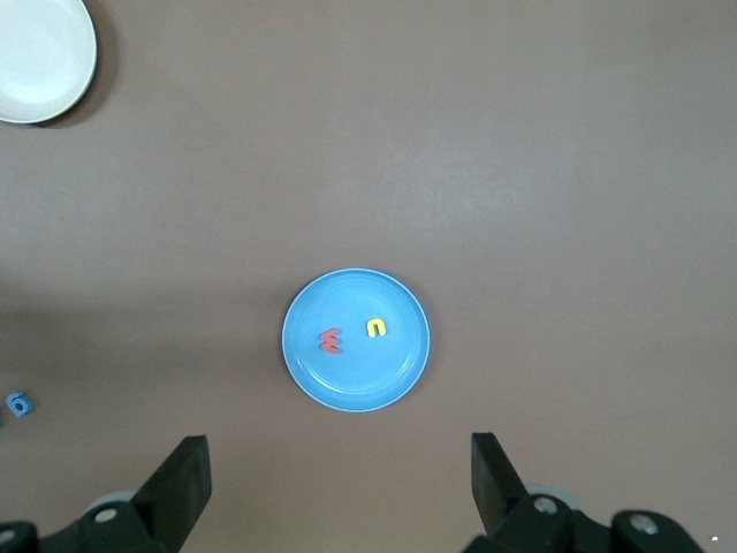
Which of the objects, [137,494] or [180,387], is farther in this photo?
[180,387]

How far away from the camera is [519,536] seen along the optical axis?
0.093 metres

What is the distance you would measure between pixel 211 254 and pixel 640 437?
661 mm

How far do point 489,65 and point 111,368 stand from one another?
0.666 metres

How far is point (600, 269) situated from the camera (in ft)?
1.996

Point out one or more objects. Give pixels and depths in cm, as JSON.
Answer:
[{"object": "blue plate", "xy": [355, 339], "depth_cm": 61.5}]

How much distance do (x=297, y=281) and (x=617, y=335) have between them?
1.483 feet

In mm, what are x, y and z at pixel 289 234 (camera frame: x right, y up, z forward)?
(-110, 60, 606)

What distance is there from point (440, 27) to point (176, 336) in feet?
1.801

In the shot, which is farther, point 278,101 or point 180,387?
point 180,387

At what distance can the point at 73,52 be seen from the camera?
57.4 centimetres

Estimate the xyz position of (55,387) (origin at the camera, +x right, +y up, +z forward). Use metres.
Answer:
(-0.451, -0.156, 0.631)

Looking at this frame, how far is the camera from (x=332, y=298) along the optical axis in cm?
60.8

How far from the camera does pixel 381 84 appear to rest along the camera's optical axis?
0.584 meters

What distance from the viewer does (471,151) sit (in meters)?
0.593

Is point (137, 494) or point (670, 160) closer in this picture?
point (137, 494)

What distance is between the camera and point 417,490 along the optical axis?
0.646m

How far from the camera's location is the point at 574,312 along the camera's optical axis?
0.615 metres
